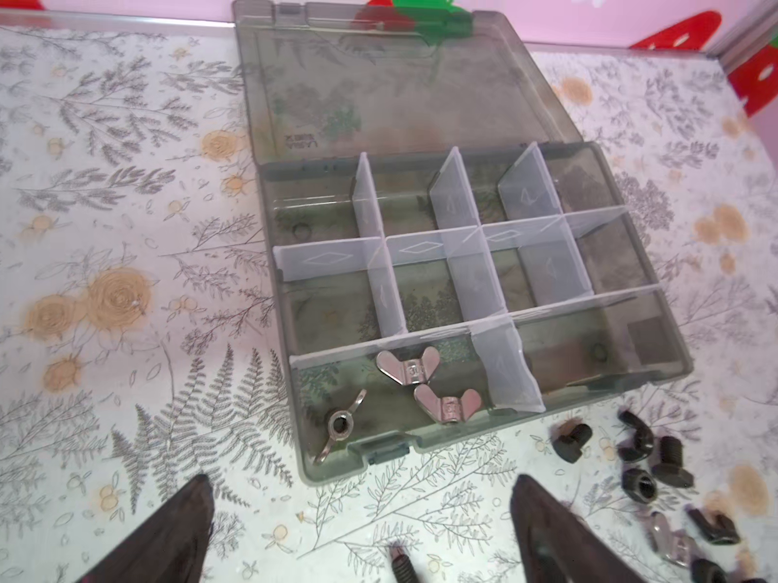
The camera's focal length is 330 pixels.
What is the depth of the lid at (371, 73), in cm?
34.3
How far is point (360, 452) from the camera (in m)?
0.20
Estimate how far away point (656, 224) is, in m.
0.35
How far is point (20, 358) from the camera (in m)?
0.22
